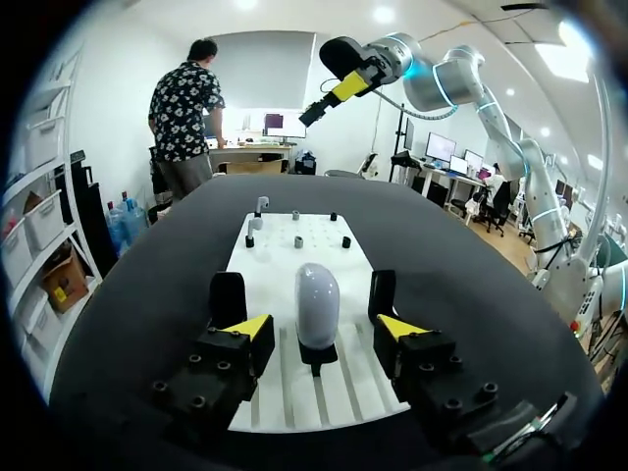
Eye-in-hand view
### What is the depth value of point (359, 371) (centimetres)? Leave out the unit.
12.0

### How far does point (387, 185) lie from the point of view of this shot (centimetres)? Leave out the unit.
65.1

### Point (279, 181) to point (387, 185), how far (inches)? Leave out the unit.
13.8

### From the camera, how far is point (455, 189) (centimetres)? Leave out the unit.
292.1

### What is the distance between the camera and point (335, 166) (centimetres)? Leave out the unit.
272.0

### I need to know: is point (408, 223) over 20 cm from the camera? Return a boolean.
True

